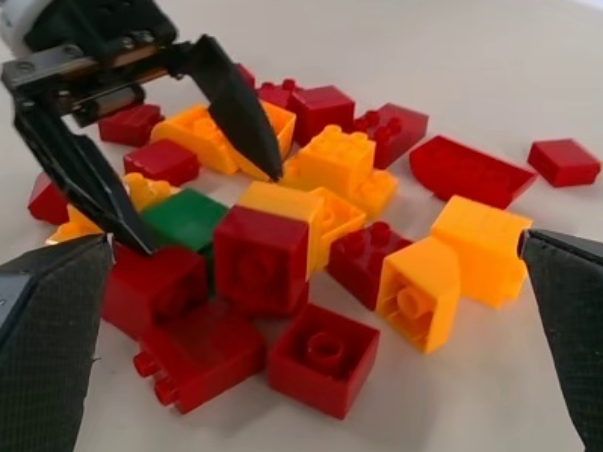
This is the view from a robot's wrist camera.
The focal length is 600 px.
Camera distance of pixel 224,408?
roughly 214 mm
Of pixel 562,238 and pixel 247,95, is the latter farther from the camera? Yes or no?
yes
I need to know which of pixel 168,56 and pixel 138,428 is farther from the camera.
pixel 168,56
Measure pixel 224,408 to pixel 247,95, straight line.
roughly 131 mm
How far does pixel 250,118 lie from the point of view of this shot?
roughly 262 mm
